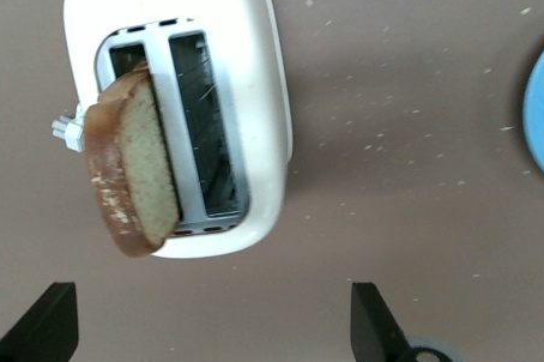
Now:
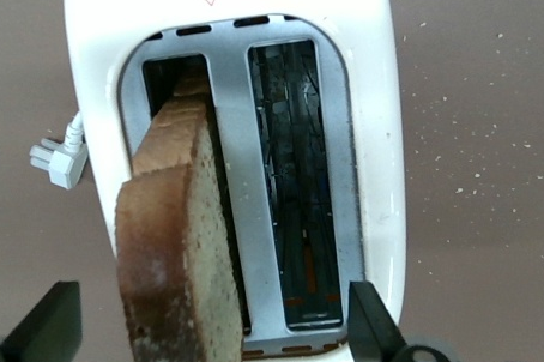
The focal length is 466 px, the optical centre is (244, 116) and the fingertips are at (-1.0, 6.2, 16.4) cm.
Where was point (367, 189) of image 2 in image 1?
[241, 120]
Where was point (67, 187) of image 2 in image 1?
[78, 150]
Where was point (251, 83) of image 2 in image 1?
[171, 59]
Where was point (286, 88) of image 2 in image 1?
[195, 62]
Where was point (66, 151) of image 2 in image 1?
[77, 123]
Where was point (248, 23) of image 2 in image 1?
[166, 23]
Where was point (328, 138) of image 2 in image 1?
[218, 90]
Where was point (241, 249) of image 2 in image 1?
[174, 164]
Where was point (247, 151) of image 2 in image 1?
[171, 100]
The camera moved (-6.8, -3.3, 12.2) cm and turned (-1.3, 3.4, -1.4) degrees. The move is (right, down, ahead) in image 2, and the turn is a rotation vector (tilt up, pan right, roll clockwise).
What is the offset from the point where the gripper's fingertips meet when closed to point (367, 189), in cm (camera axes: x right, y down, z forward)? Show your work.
Same point in image 1: (241, 120)
Lens distortion: small
With the camera's turn undone = (241, 120) rotated by (1.3, -3.4, 1.4) degrees = (213, 109)
Shift in x = 213 - 367 = -154 px
Pixels from centre = 213 - 244 = -31 px
Depth = (focal length · move right - pixels from centre · move ahead) / shift = (466 · (-6.8) - (-31) · 12.2) / (-154) = (-3168.8 - (-378.2)) / (-154) = -2790.6 / (-154) = 18.1 cm
Right of the camera = (x - centre x) · depth / focal length = (367 - 244) · 18.1 / 466 = 4.8 cm
Down from the camera = (y - centre y) · depth / focal length = (189 - 116) · 18.1 / 466 = 2.8 cm
From the fingertips = (right, down, depth) - fingertips = (4.8, 2.8, 18.1) - (-1.0, 6.2, 16.4) = (5.8, -3.4, 1.7) cm
Would closing now pinch that exact spot? no
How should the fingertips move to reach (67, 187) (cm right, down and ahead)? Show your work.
Same point in image 1: (78, 150)
Lens distortion: small
With the camera's turn undone = (78, 150) rotated by (1.3, -3.4, 1.4) degrees = (46, 136)
Shift in y = 136 - 187 = -51 px
Pixels from centre = 136 - 116 = 20 px
Depth = (focal length · move down - pixels from centre · move ahead) / shift = (466 · (-3.3) - 20 · 12.2) / (-51) = (-1537.8 - 244) / (-51) = -1781.8 / (-51) = 34.9 cm
Right of the camera = (x - centre x) · depth / focal length = (67 - 244) · 34.9 / 466 = -13.3 cm
Down from the camera = (y - centre y) · depth / focal length = (187 - 116) · 34.9 / 466 = 5.3 cm
From the fingertips = (right, down, depth) - fingertips = (-13.3, 5.3, 34.9) - (-1.0, 6.2, 16.4) = (-12.3, -0.9, 18.5) cm
Would closing now pinch that exact spot? no
